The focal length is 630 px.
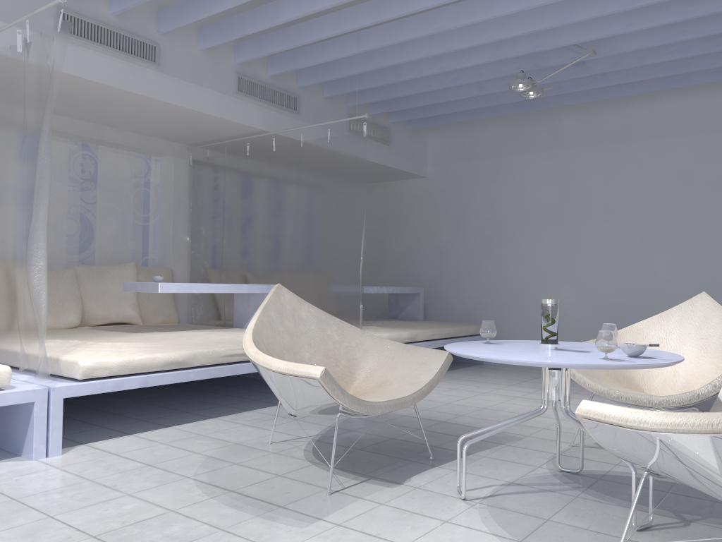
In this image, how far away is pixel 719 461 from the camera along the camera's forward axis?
139cm

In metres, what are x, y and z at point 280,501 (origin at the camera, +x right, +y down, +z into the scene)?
(-0.28, 0.80, 2.18)

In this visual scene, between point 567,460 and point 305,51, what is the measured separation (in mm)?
3559

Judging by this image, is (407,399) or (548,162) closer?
(407,399)

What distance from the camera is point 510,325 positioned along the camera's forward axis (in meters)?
6.48

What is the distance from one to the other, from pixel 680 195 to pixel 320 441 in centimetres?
423

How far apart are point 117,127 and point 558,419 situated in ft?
13.6

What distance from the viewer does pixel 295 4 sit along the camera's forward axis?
3.98 metres

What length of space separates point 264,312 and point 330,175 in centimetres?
208

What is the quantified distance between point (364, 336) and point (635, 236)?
3768 mm

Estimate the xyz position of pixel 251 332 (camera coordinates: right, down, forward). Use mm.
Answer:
(-453, 252, 2584)

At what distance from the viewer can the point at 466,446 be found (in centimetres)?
221

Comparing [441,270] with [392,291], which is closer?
[392,291]

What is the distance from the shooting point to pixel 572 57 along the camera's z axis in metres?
4.66

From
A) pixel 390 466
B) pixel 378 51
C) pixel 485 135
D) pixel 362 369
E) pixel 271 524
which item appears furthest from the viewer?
pixel 485 135

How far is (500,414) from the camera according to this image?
3744 mm

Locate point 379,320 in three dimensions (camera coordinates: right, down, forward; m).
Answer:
(0.19, 0.51, 6.48)

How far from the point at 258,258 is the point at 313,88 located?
1645 mm

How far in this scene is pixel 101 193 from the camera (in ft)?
17.2

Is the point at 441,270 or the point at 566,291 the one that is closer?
the point at 566,291

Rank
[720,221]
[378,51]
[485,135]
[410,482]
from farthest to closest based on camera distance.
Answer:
1. [485,135]
2. [720,221]
3. [378,51]
4. [410,482]

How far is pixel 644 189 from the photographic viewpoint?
5.74 m

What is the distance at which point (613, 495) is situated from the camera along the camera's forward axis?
7.59 ft
